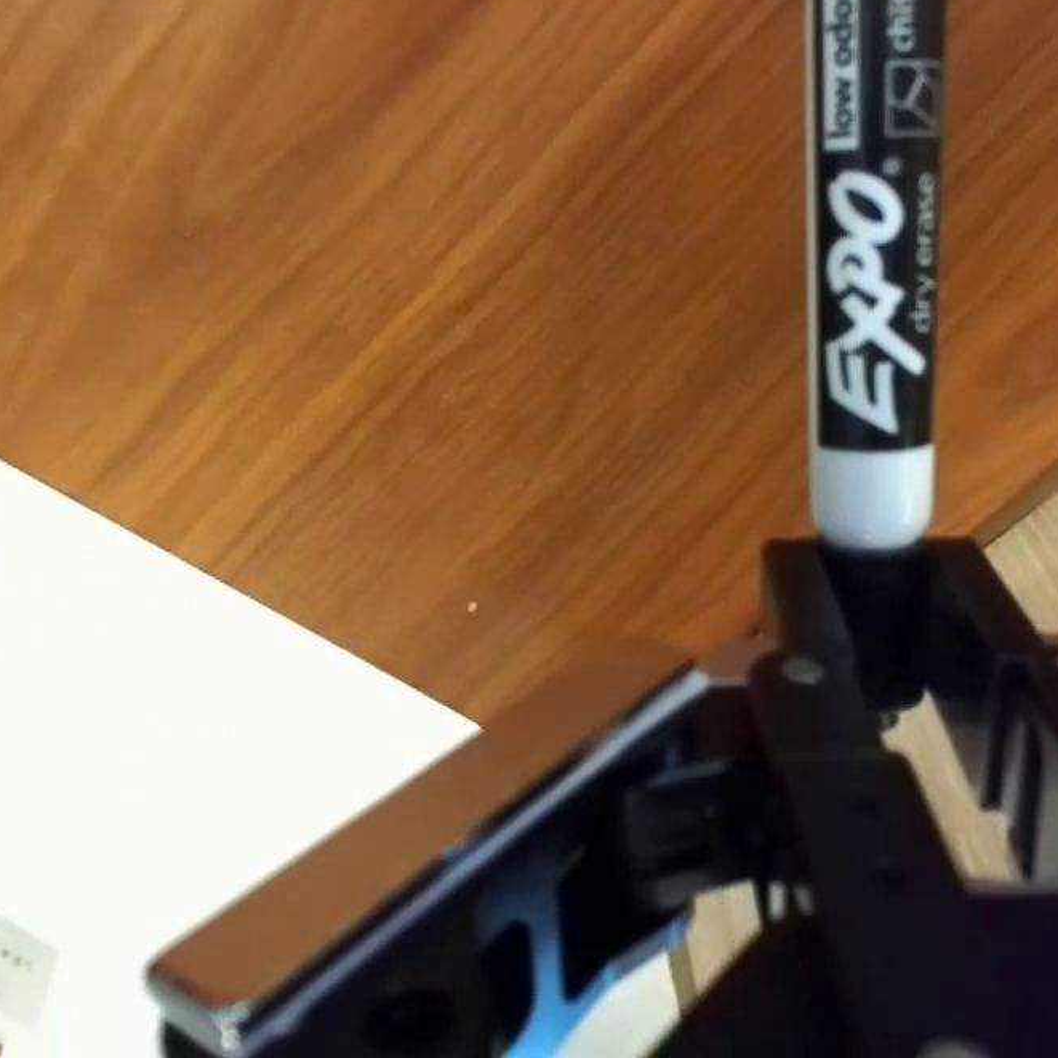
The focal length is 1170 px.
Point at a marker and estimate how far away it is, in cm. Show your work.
Location: (871, 319)
Opposite edges: (809, 228), (937, 228)
Size in the image = 937 - 809 = 128 px
Physical size ≈ 1.6 cm
Depth = focal length × physical size / size in the image = 1170 × 1.6 / 128 = 14.6 cm
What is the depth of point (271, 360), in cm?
27.3
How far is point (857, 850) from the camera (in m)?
0.094
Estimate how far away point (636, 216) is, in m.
0.266
